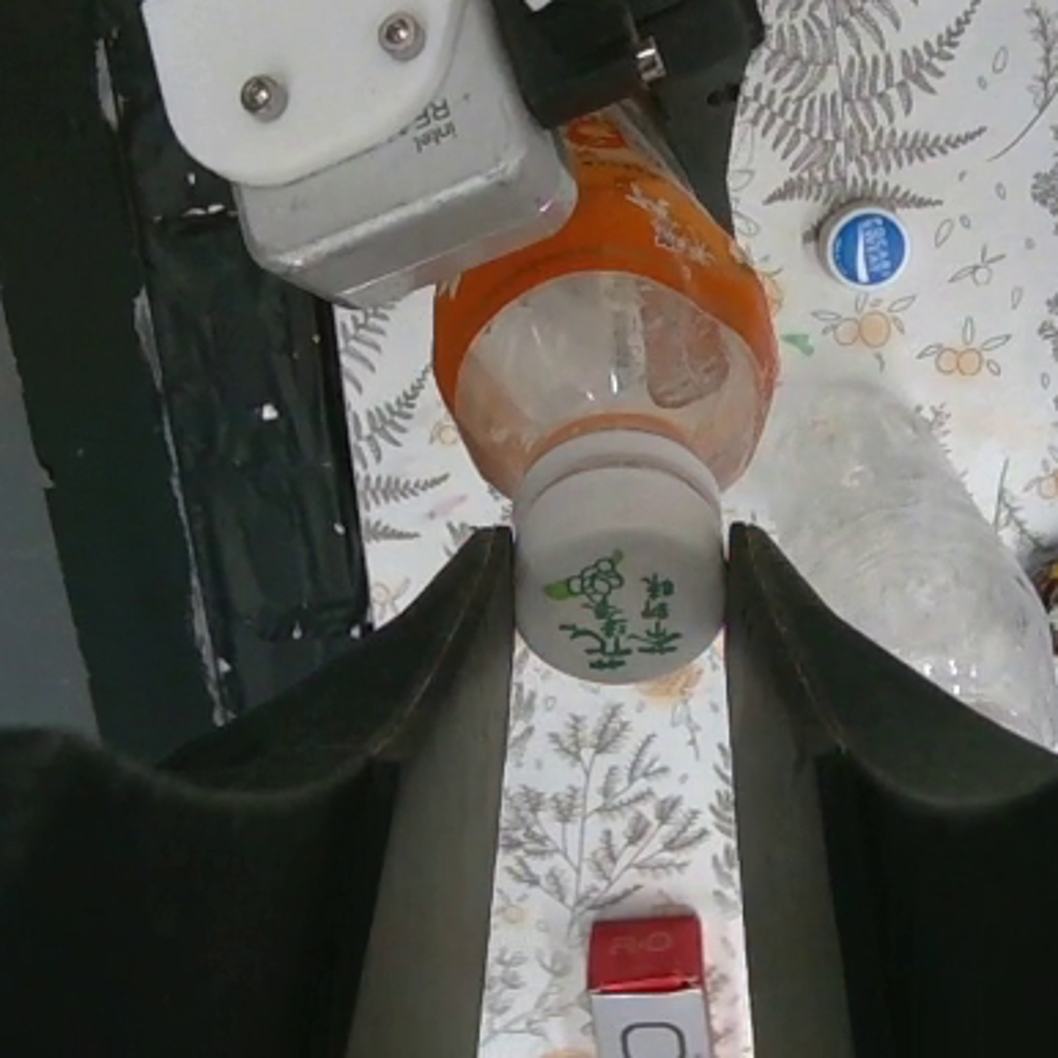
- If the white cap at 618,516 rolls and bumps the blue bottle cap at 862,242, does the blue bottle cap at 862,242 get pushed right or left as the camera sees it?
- right
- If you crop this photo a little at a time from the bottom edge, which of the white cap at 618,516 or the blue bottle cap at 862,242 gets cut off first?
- the white cap
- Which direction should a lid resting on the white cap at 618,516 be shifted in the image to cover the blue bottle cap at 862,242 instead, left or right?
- right
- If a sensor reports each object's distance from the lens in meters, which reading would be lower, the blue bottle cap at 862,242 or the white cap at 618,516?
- the white cap
